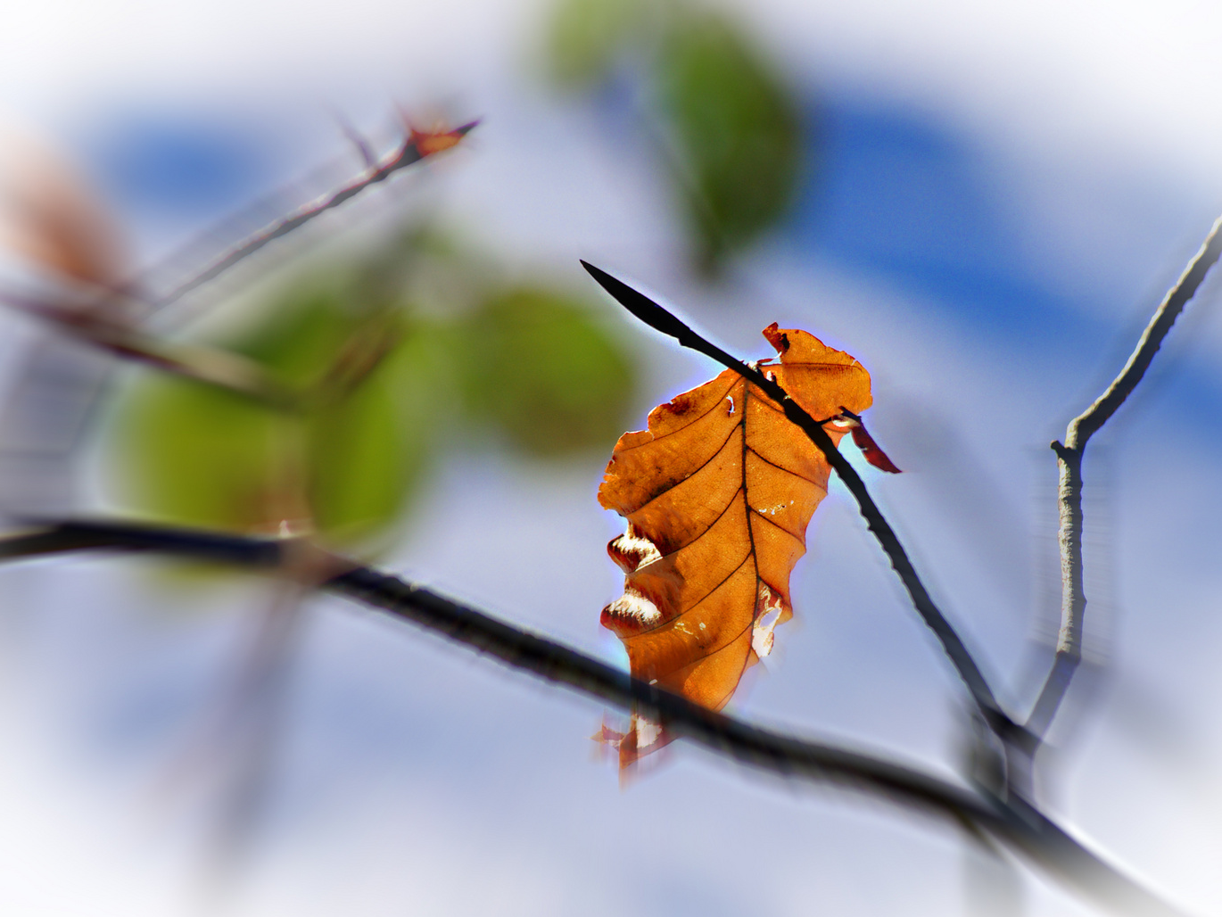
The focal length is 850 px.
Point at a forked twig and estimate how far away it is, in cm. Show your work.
Position in the image: (322, 205)
Opposite edges: (152, 305), (476, 120)
Apparent size = sqrt((476 - 152)^2 + (305 - 120)^2) = 373 px
Actual size ≈ 5.5 cm
Depth = focal length * actual size / apparent size = 850 * 5.5 / 373 = 12.5 cm
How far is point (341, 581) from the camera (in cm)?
8.1
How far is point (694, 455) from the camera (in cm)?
18.0
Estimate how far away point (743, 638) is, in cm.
16.9
